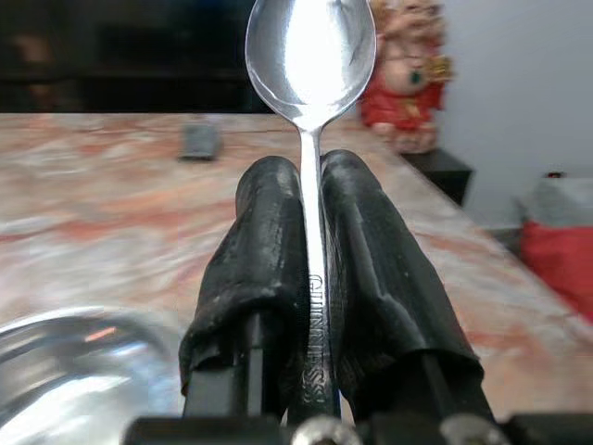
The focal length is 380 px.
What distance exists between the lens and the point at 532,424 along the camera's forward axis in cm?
5.5

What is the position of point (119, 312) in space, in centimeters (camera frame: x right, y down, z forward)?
(-11.2, 5.9, 23.7)

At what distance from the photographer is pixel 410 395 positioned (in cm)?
6.7

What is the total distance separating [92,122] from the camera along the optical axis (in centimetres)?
82.7

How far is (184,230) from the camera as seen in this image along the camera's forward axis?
16.46 inches

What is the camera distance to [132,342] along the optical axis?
0.751ft

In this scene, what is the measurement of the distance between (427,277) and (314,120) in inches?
2.58

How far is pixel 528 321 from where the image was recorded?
32.3cm

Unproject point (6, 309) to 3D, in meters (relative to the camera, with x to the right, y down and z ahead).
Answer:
(-0.233, 0.072, 0.300)

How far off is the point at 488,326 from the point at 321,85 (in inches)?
11.21

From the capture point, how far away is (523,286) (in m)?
0.366

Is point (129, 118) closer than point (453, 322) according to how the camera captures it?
No

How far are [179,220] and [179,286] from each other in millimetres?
124

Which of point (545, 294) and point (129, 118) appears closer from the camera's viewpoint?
point (545, 294)

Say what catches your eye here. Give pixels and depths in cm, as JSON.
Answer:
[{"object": "spoon", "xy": [310, 55], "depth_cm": 11.9}]

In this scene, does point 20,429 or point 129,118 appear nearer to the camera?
point 20,429

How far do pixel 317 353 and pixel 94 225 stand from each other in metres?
0.416

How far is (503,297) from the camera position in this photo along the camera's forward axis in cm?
35.0
